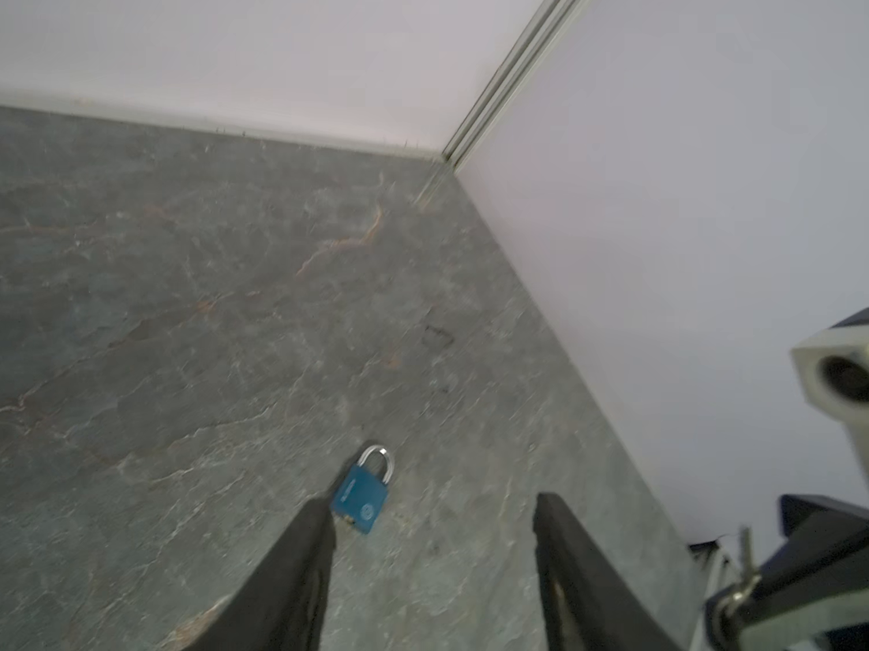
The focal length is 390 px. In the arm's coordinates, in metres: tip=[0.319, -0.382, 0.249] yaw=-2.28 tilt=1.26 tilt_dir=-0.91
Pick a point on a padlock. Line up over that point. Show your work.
Padlock: pixel (361, 492)
Spot straight below the gripper: (226, 619)
Offset right in the picture: about 0.073 m
Offset up in the picture: about 0.076 m
Picture right, in the arm's axes = (cos(yaw), sin(yaw)) = (cos(-2.28), sin(-2.28)) = (-0.651, -0.759)
Picture up, in the arm's axes = (-sin(yaw), cos(yaw)) = (0.759, -0.651)
Move = offset right * picture right + offset up * picture up = 0.073 * (-0.651, -0.759) + 0.076 * (0.759, -0.651) = (0.010, -0.105) m
Goal = tip + move = (0.319, -0.382) + (0.010, -0.105) = (0.329, -0.487) m
Distance to move = sqrt(0.010^2 + (-0.105)^2) = 0.105 m
Lined up to begin with (within 0.02 m)? 0.105 >= 0.02, so no
